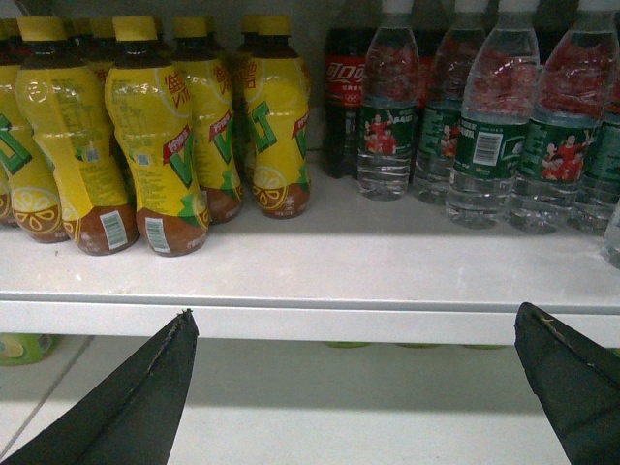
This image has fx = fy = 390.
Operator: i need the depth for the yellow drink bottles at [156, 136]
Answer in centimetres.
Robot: 31.2cm
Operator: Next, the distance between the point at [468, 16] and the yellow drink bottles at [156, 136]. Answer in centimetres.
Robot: 32.2cm
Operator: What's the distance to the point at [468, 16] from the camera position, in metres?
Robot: 0.386m
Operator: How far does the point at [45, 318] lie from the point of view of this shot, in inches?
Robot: 12.9in
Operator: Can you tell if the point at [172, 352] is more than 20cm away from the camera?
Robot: no
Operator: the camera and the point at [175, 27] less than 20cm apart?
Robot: no
